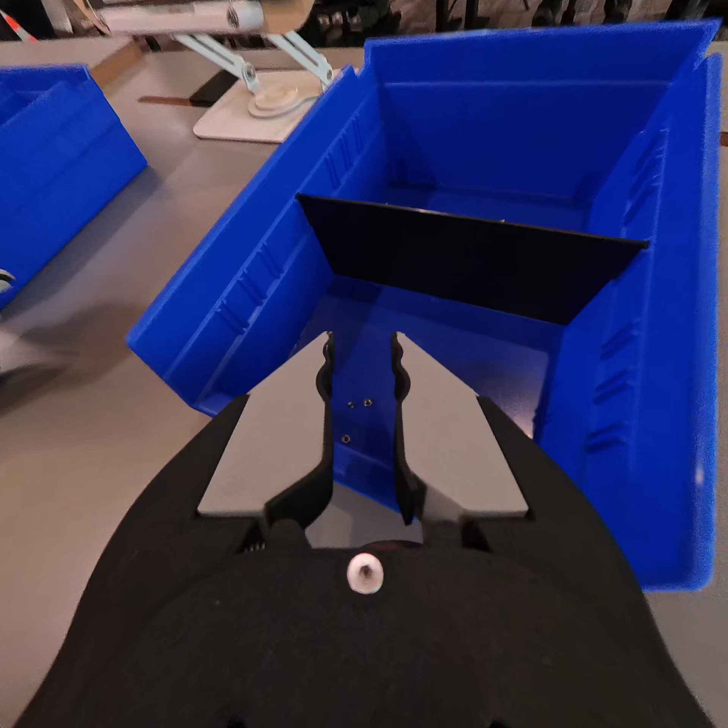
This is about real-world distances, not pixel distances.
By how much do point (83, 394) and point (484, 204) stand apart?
39.2cm

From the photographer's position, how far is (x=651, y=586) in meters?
0.081

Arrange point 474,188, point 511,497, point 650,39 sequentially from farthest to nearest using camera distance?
1. point 474,188
2. point 650,39
3. point 511,497

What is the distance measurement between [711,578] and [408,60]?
0.365 metres

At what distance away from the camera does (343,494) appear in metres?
0.192

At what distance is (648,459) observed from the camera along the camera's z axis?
0.319 ft

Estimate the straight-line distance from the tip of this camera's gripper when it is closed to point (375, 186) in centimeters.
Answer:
20.9

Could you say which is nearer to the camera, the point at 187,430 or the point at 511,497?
the point at 511,497

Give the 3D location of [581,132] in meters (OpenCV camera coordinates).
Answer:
(0.159, -0.169, 0.224)

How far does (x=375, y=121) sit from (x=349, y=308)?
16.5cm

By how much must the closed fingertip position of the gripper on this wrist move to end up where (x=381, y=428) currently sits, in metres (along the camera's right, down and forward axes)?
(0.012, 0.058, 0.051)

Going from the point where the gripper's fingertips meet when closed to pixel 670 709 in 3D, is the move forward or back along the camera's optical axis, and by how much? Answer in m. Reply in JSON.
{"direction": "back", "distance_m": 0.113}

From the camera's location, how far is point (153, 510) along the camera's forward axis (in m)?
0.062

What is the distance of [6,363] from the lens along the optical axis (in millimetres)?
301

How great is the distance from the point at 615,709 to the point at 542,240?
6.81 inches

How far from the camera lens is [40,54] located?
0.706m

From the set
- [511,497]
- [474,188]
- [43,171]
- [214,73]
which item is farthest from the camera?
[214,73]

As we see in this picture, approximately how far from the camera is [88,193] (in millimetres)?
376

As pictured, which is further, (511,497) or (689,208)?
(689,208)

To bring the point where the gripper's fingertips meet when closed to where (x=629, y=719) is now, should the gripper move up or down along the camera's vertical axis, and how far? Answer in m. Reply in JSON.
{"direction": "down", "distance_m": 0.057}

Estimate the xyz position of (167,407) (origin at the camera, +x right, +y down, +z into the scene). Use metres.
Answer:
(-0.158, 0.034, 0.245)

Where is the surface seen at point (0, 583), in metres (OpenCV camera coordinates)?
(-0.245, 0.148, 0.206)

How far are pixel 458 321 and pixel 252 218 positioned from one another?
0.155 meters

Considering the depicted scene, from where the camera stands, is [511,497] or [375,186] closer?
[511,497]

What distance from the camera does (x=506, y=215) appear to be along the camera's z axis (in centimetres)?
26.7

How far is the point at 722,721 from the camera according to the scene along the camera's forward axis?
0.412ft

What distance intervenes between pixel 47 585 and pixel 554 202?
472 millimetres
